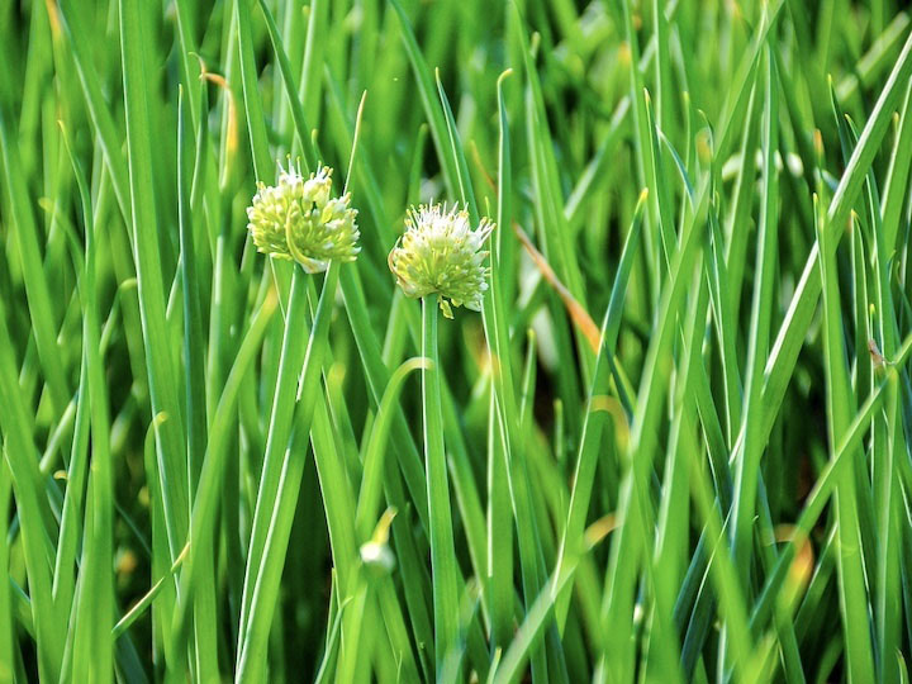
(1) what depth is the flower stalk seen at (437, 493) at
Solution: about 43.2 cm
